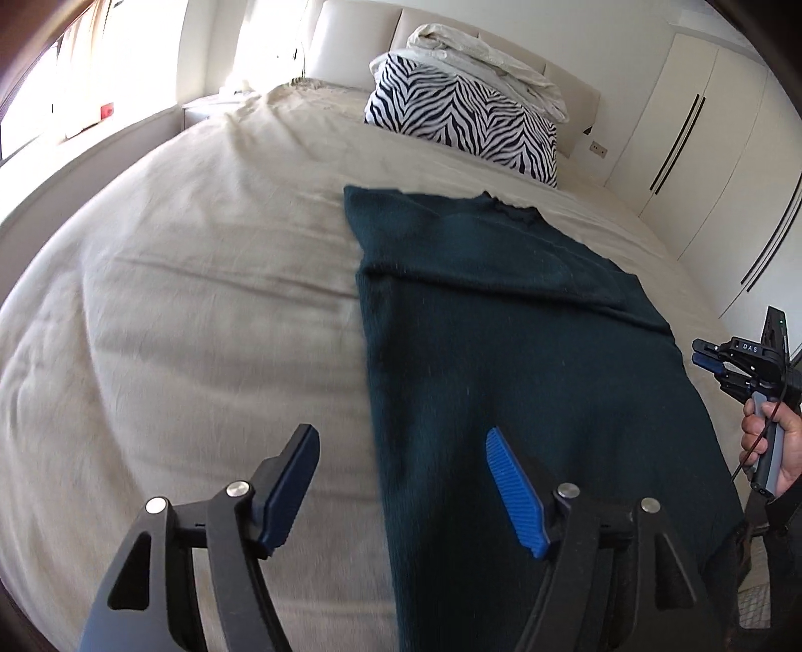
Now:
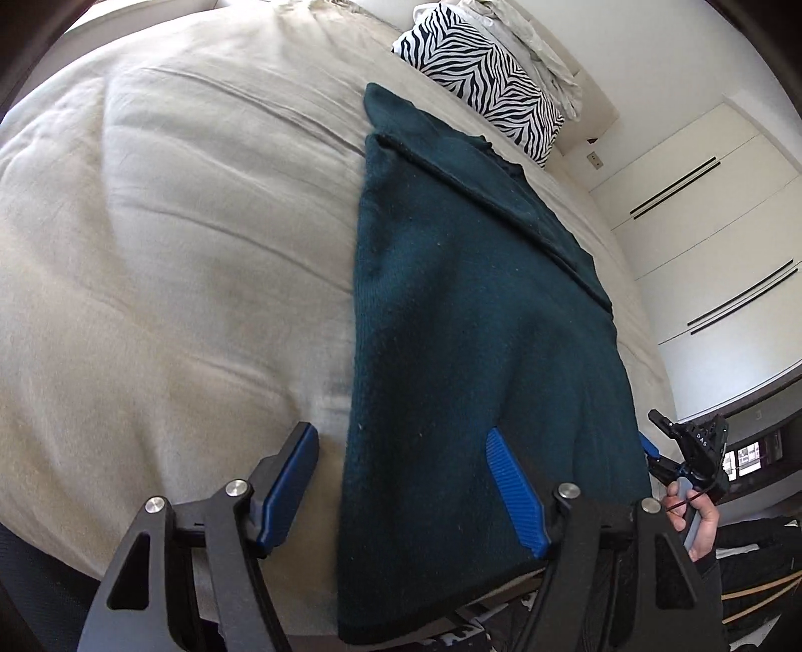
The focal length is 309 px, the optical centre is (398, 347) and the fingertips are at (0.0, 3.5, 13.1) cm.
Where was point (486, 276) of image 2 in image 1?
[530, 398]
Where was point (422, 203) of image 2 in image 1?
[439, 338]
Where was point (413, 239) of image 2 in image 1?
[437, 404]
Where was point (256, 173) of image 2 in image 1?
[246, 392]
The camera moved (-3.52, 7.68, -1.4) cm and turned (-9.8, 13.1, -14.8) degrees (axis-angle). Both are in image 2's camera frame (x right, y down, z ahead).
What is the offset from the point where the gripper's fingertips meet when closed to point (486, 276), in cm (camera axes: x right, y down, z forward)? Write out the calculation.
Match in image 1: (530, 398)
Lens distortion: too large to triangulate
Depth by eye ~ 24.5 cm
Right of the camera ~ 7.3 cm
Down from the camera ~ -5.9 cm
Offset = (right, down, depth) - fingertips = (7.3, -5.9, 24.5) - (0.0, 3.5, 13.1) = (7.3, -9.4, 11.4) cm
Between the fingers? no
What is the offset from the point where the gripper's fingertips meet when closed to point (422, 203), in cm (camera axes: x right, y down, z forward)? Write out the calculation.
Match in image 1: (439, 338)
Lens distortion: too large to triangulate
Depth by eye ~ 23.3 cm
Right of the camera ~ 2.0 cm
Down from the camera ~ -11.8 cm
Offset = (right, down, depth) - fingertips = (2.0, -11.8, 23.3) - (0.0, 3.5, 13.1) = (2.0, -15.3, 10.2) cm
Between the fingers? no
